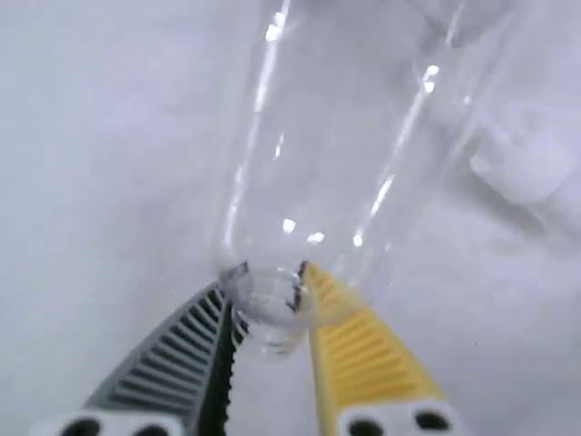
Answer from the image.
<question>If I'm looking through this camera, how far away is point (230, 243)?</question>
<answer>0.160 m</answer>
<question>which one is more distant point (495, 413) or point (362, 104)</question>
<answer>point (495, 413)</answer>
<question>Camera-to-point (278, 191) range?</question>
<answer>0.150 m</answer>
<question>How far is point (21, 42) from me, looking through this camera?</question>
<answer>0.147 m</answer>
